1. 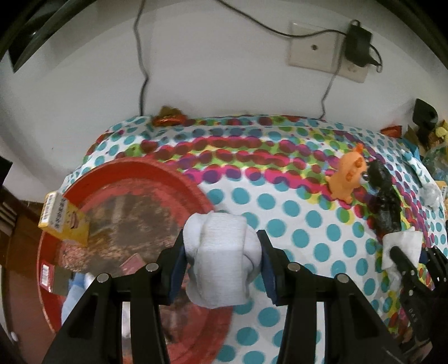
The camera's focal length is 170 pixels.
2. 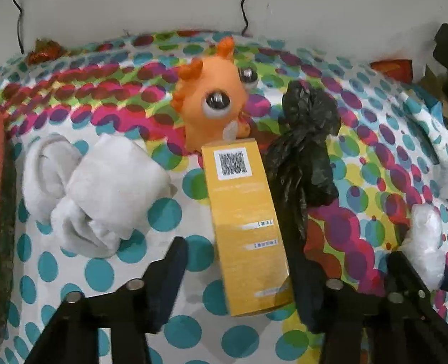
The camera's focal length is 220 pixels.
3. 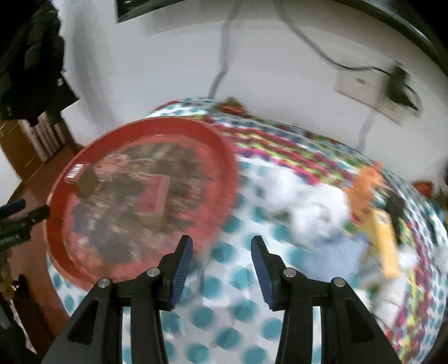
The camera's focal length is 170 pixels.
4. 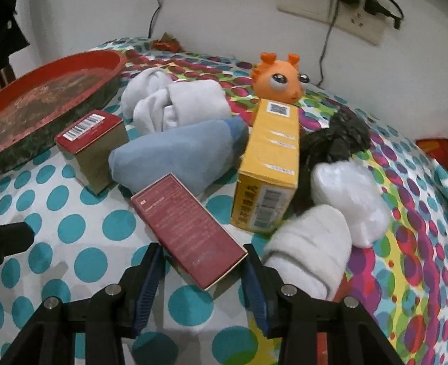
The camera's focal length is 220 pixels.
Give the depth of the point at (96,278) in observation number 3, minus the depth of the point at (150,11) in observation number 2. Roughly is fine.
-6 cm.
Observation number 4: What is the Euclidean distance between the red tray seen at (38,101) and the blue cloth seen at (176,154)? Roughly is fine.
33 cm.
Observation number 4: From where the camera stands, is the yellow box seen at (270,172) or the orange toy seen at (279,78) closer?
The yellow box.
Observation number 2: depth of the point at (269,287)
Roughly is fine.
9 cm.
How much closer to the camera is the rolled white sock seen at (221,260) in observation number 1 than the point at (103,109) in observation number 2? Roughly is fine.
10 cm.
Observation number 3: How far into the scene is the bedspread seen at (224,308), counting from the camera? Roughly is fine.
14 cm.
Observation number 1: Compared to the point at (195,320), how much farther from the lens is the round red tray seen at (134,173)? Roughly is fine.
10 cm.
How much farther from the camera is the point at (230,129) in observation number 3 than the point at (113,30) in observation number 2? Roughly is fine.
11 cm.
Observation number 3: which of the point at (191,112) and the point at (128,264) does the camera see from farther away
The point at (191,112).
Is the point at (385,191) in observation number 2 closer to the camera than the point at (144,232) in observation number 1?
Yes.
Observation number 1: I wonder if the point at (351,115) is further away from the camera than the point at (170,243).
Yes.
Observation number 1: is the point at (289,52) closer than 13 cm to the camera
No.
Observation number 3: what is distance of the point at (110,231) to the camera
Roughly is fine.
19 cm.
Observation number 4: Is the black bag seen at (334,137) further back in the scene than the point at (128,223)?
Yes.
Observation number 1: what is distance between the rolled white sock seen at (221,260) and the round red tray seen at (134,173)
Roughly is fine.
22 cm.
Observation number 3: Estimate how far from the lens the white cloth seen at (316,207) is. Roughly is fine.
16 cm.
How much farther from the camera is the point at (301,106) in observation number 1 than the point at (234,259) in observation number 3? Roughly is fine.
12 cm.
